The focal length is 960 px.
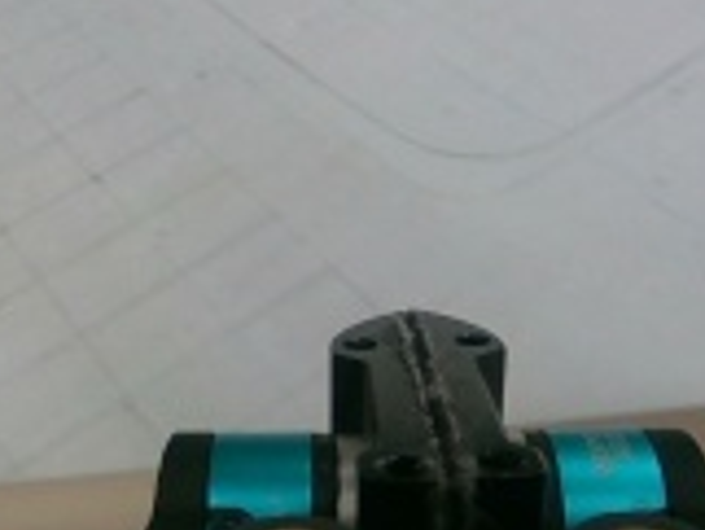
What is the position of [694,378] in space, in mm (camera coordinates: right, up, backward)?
(59, -20, -165)

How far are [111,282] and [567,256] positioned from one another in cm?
9.1

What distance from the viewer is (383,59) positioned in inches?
9.22

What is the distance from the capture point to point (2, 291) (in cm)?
19.5

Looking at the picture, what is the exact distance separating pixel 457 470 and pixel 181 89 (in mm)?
179

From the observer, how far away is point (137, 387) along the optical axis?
0.575 ft

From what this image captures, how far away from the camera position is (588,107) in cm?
21.5

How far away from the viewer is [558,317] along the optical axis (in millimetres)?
177

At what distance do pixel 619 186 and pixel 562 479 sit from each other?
0.133m

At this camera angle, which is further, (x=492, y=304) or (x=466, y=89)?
(x=466, y=89)

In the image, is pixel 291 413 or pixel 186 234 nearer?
pixel 291 413

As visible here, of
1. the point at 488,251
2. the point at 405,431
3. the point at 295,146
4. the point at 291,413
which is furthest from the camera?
the point at 295,146

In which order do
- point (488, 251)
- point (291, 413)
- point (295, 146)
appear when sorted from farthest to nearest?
1. point (295, 146)
2. point (488, 251)
3. point (291, 413)

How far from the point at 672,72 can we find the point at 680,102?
1.1 cm

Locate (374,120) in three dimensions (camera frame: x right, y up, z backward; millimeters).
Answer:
(5, 32, -220)

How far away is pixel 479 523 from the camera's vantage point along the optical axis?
7.2cm

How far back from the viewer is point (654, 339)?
0.172 metres

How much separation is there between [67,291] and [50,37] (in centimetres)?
9.3

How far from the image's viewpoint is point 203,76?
23.7 cm

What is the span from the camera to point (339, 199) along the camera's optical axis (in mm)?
203

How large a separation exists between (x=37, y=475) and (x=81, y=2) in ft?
0.492

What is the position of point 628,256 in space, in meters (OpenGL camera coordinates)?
(0.052, 0.001, -0.185)

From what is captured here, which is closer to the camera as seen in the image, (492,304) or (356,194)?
(492,304)
